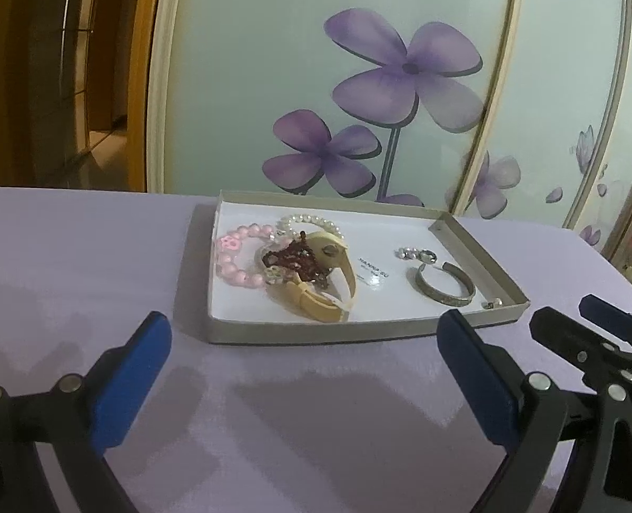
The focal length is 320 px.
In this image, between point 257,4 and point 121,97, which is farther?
point 121,97

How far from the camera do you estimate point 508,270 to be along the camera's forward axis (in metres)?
0.374

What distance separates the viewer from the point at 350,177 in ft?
2.534

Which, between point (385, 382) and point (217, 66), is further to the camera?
point (217, 66)

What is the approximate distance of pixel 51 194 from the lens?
11.76 inches

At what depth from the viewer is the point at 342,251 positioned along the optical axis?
0.914 feet

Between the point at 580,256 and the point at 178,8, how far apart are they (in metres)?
0.931

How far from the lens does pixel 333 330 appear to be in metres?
0.220

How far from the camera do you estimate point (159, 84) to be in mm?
526

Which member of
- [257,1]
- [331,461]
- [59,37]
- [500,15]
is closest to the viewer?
[331,461]

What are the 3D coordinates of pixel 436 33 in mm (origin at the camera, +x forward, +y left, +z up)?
(584, -289, 511)

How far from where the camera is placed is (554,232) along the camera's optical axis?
1.781 feet

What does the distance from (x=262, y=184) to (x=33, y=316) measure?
60.8cm

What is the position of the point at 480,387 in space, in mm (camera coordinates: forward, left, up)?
(79, -47, -39)

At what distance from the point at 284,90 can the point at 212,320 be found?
56.8 centimetres

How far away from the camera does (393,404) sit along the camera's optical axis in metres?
0.196

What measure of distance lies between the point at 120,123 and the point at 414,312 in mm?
3639
